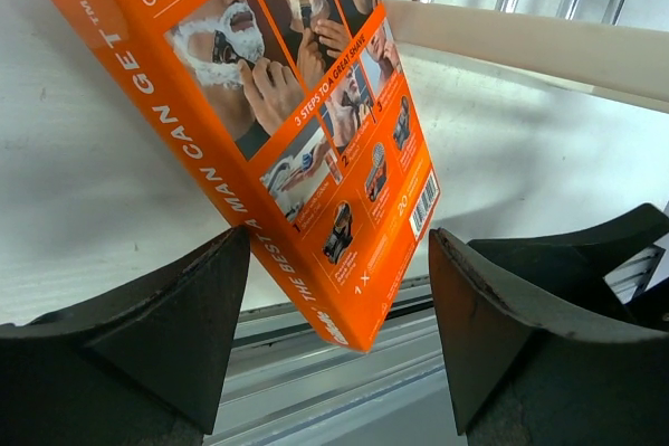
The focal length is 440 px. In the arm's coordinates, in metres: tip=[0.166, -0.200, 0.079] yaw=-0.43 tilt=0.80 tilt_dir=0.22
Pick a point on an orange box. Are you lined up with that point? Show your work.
Orange box: at (239, 26)
Spot straight below the gripper: (325, 222)
Gap right in the image ≈ -0.023 m
Gap up in the image ≈ 0.067 m
Image right, in the arm's axes = (cos(yaw), sin(yaw)) = (cos(-0.43), sin(-0.43)) = (0.909, -0.417)
Image up, in the arm's axes = (-sin(yaw), cos(yaw)) = (0.417, 0.909)
Move = gap right × image right + gap up × image up = -0.023 × (0.909, -0.417) + 0.067 × (0.417, 0.909) = (0.007, 0.070) m
Goal = tip + move = (0.166, -0.200) + (0.007, 0.070) = (0.173, -0.130) m
Distance to move = √(0.007² + 0.070²) = 0.070 m
Lined up (within 0.02 m)? 0.070 ≥ 0.02, so no
